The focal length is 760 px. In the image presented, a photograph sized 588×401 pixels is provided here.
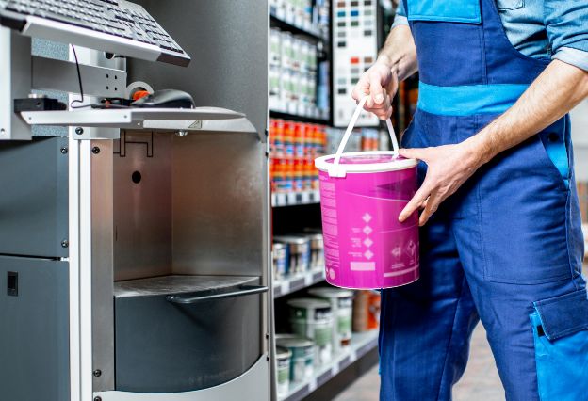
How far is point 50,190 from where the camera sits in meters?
1.56

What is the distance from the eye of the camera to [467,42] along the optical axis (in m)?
1.53

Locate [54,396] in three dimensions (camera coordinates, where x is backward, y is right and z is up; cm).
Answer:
(-159, -50, -41)

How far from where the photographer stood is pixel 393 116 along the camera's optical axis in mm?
4703

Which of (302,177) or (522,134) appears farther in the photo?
(302,177)

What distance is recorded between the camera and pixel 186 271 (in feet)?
6.71

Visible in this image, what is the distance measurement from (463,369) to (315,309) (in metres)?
1.72

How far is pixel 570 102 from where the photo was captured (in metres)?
1.44

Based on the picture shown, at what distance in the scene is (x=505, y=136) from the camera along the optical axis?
145 cm

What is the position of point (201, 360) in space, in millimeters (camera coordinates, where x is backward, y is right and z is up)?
(-1759, -215, -370)

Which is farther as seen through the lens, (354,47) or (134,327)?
(354,47)

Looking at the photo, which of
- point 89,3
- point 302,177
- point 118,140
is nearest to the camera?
point 89,3

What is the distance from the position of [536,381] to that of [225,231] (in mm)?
883

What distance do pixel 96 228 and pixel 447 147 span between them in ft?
2.39

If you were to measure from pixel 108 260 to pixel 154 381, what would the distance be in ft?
0.99

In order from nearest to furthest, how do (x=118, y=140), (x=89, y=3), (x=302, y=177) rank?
(x=89, y=3) < (x=118, y=140) < (x=302, y=177)

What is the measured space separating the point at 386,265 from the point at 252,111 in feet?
2.41

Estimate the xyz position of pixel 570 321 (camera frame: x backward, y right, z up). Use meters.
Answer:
(-1.46, 0.53, -0.23)

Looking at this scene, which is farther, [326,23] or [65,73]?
[326,23]

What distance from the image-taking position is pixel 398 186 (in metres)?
1.51

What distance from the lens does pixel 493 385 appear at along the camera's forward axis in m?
3.83

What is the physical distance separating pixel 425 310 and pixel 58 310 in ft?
2.59

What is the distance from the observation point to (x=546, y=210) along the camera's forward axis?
1.48 meters
